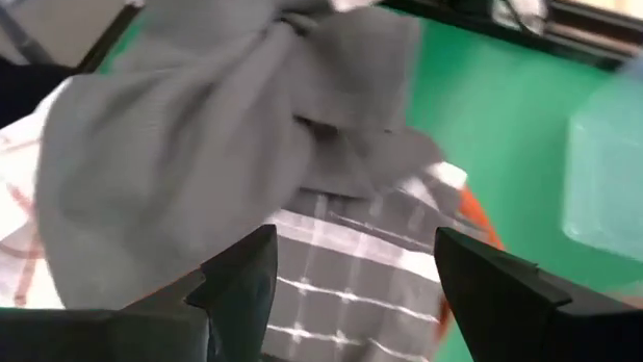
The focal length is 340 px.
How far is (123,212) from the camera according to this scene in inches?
8.50

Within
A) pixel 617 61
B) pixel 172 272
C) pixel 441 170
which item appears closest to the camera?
pixel 172 272

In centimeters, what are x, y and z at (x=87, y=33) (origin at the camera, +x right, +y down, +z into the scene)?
(-26.5, -16.7, 38.2)

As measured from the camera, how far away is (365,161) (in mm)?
263

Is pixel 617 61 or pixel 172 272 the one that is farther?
pixel 617 61

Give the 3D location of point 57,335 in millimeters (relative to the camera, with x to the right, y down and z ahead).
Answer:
(-27, 16, 34)

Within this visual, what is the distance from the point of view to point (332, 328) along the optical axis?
0.713 feet

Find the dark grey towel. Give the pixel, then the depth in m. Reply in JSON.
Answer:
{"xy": [229, 128], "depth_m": 0.227}

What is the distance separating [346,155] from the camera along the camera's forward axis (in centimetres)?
26.3

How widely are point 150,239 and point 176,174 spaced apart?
0.145 feet

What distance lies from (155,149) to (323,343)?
0.166 meters

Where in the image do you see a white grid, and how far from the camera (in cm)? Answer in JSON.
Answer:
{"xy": [353, 279], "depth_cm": 22.6}

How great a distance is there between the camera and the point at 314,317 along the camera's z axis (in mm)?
216

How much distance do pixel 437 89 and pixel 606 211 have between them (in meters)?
0.199

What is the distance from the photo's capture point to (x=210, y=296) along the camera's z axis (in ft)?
0.200

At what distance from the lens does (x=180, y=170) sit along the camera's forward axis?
22.0 centimetres

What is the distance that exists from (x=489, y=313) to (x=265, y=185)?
0.175m

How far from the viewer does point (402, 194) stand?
25.3 cm
